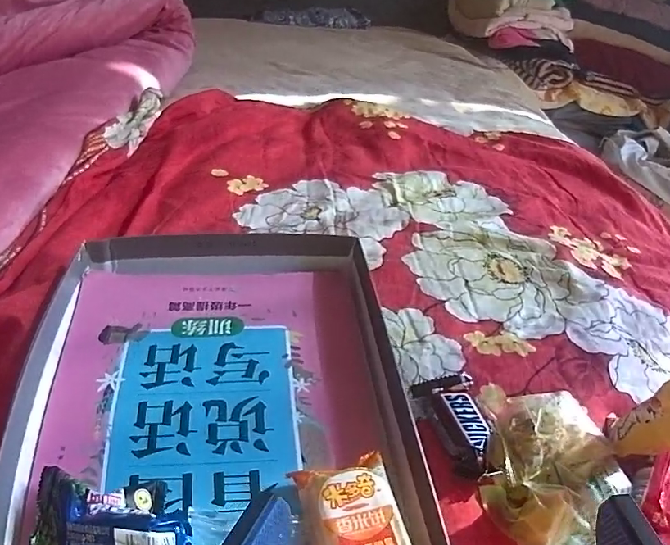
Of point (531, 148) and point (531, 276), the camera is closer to point (531, 276).
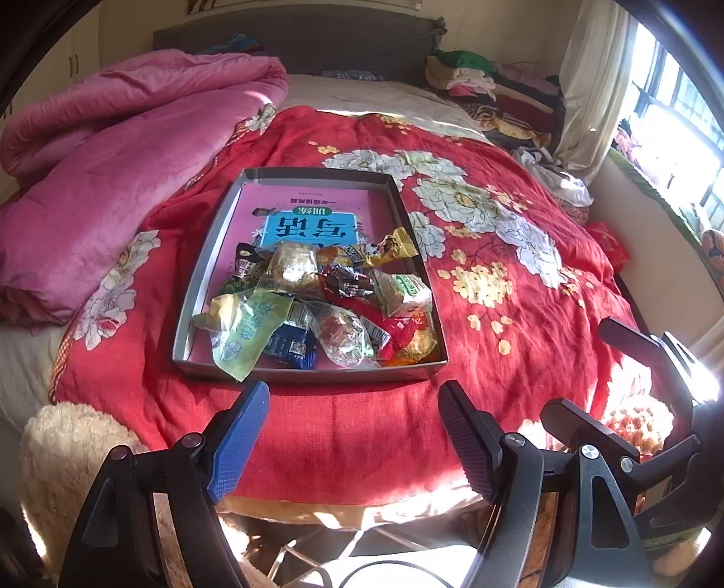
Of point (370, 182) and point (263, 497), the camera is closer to point (263, 497).
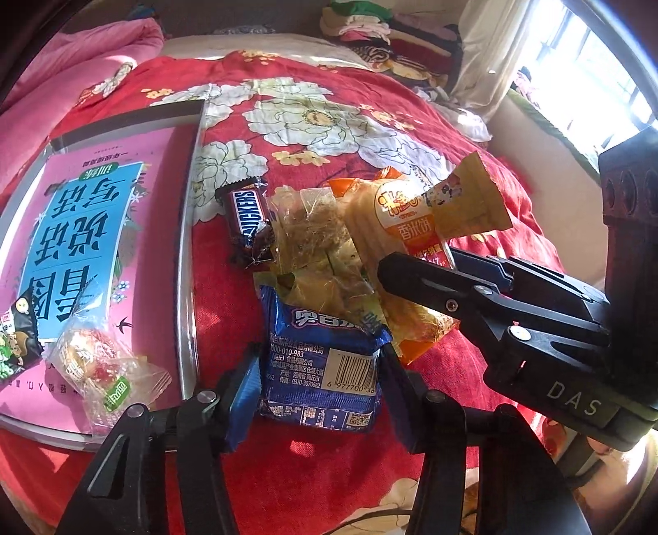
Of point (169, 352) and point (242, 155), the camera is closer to point (169, 352).
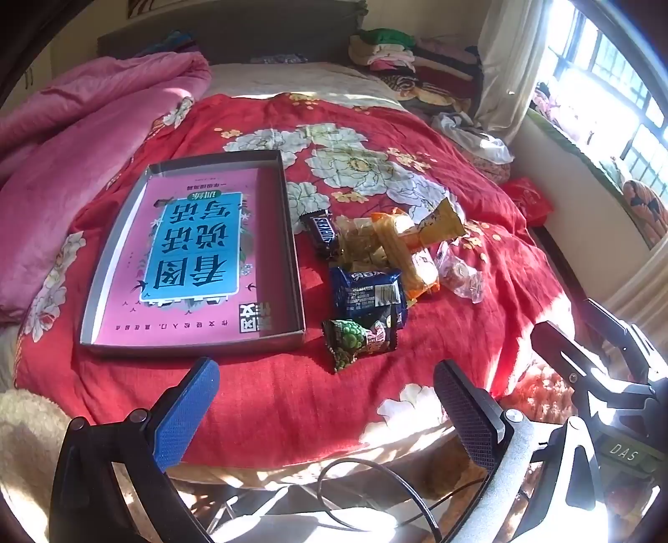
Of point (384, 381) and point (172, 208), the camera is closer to point (384, 381).
